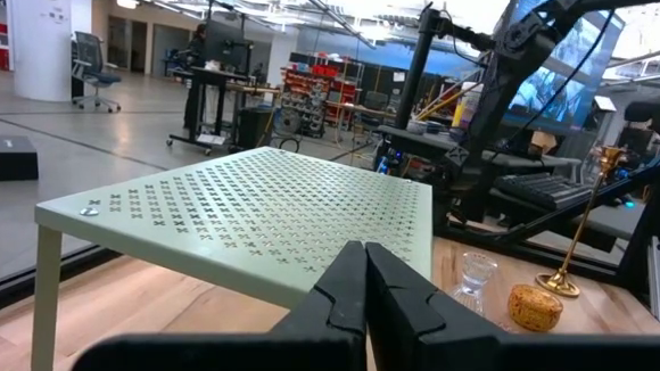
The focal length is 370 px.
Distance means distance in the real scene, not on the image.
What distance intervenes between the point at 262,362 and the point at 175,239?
0.591 ft

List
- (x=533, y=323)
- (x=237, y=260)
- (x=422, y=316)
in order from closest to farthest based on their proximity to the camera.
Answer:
(x=422, y=316) < (x=237, y=260) < (x=533, y=323)

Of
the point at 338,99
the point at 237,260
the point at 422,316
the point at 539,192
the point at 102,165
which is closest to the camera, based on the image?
the point at 422,316

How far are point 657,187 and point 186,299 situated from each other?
0.813m

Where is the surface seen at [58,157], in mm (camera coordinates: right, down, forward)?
(-2192, -225, 2958)

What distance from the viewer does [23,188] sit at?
2420mm

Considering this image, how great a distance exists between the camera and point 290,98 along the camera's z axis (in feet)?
13.849

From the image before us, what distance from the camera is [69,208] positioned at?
212 millimetres

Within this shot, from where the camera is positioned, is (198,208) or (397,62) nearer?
(198,208)

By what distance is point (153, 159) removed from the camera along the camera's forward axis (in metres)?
3.132

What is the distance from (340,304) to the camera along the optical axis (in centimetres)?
6.7

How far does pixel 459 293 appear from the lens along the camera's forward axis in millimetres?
547

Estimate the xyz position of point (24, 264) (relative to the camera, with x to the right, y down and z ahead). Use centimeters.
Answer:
(-145.0, 37.5, 172.4)

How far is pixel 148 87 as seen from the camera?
4.982 meters

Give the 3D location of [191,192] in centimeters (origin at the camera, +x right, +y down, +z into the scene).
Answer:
(-9.9, 0.5, 26.3)

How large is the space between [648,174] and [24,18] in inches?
211.20

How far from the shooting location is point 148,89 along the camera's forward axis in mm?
4970

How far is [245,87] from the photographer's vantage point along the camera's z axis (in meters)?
3.626

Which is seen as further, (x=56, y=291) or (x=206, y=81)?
(x=206, y=81)

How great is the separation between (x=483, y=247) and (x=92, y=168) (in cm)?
300.8

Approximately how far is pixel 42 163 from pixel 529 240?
130.61 inches

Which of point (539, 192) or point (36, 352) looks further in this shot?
point (539, 192)

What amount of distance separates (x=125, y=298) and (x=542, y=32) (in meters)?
0.703
